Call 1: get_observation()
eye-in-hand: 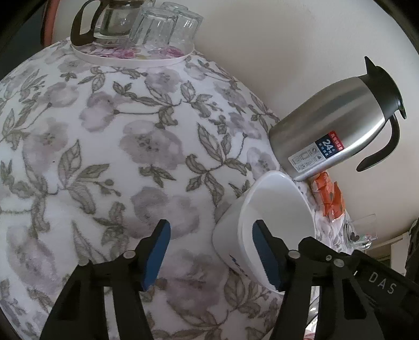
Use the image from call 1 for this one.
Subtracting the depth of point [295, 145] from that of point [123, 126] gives -3.2 inches.
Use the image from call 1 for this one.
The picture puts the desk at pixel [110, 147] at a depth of 5.6 inches.
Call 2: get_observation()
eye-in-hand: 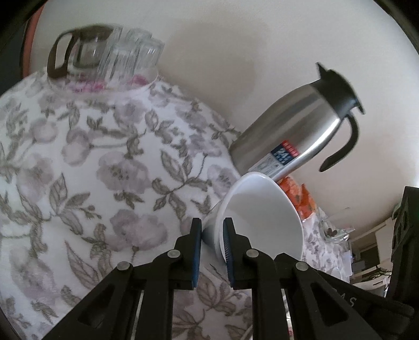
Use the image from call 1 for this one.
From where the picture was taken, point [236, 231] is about 4.2 inches away.
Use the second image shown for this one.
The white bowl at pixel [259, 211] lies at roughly 6.8 inches from the camera.
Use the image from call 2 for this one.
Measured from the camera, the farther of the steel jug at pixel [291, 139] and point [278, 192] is the steel jug at pixel [291, 139].
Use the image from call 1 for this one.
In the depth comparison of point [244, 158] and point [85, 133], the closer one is point [85, 133].
